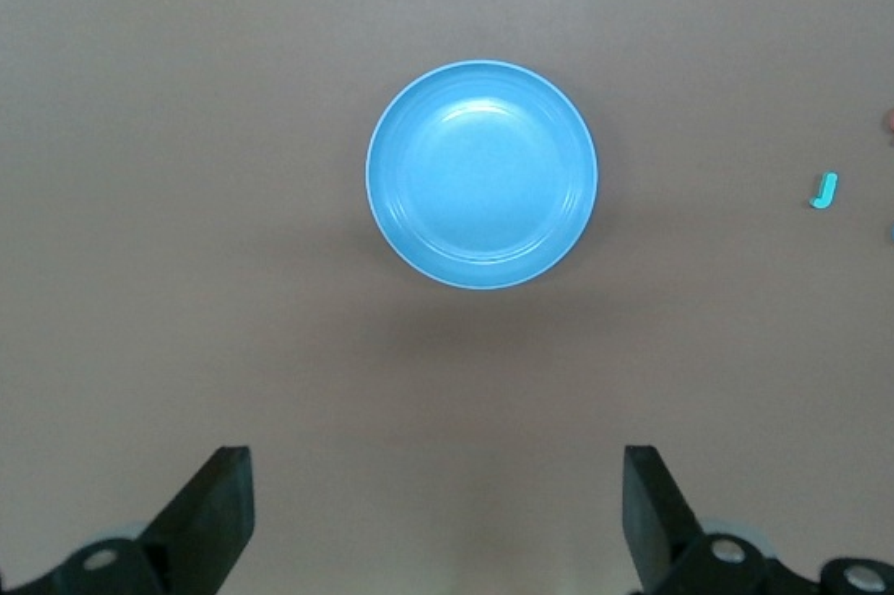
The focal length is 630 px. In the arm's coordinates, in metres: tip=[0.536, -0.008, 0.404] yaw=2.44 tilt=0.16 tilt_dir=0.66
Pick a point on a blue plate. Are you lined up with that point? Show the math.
Blue plate: at (480, 161)
Going straight down, the gripper lands at: (482, 183)
Offset right in the image ~ -0.001 m
Offset up in the image ~ 0.019 m
Image right, in the arm's axes = (cos(yaw), sin(yaw)) = (cos(2.44), sin(2.44)) = (-0.764, 0.645)
Image up, in the arm's axes = (-sin(yaw), cos(yaw)) = (-0.645, -0.764)
Move = offset right * image right + offset up * image up = -0.001 * (-0.764, 0.645) + 0.019 * (-0.645, -0.764) = (-0.011, -0.015) m
Goal = tip + move = (0.536, -0.008) + (-0.011, -0.015) = (0.525, -0.023) m
Length of the move = sqrt((-0.011)**2 + (-0.015)**2) = 0.019 m
Lined up (within 0.02 m)? 0.019 < 0.02, so yes
